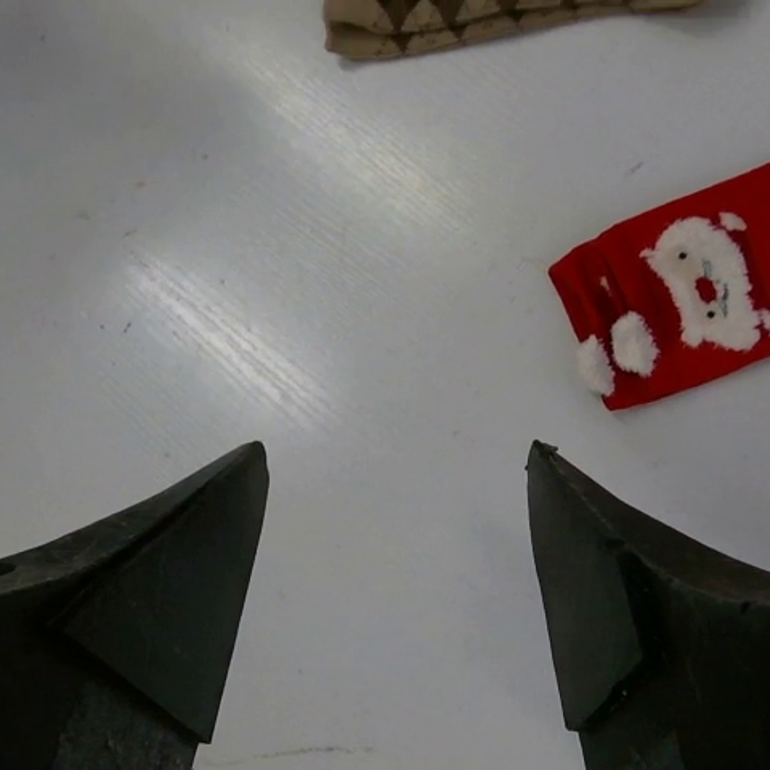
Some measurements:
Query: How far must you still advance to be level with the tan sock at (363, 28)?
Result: around 9.9 inches
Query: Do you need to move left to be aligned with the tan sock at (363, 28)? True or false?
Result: true
